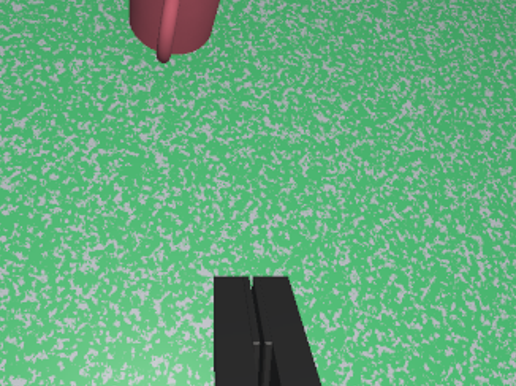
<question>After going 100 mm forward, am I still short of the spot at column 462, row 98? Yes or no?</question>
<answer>yes</answer>
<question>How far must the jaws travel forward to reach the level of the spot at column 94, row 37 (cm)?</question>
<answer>Only counting the approach direction, the spot at column 94, row 37 is forward of the fingertip plane by 28.3 cm.</answer>
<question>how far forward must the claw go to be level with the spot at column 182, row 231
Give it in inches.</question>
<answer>Looking down the gripper's axis, the fingertips are behind the spot at column 182, row 231 by 7.2 in.</answer>
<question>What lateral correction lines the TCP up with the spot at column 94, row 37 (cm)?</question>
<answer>To line the gripper up with the spot at column 94, row 37, it needs to move 9.4 cm to the left.</answer>
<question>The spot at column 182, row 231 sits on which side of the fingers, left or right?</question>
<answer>To grasp the spot at column 182, row 231, the jaws have to slide left.</answer>
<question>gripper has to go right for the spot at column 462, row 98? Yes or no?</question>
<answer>yes</answer>
